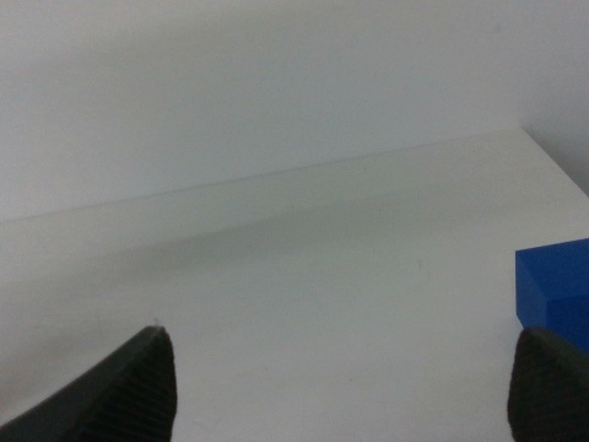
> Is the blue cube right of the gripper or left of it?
Right.
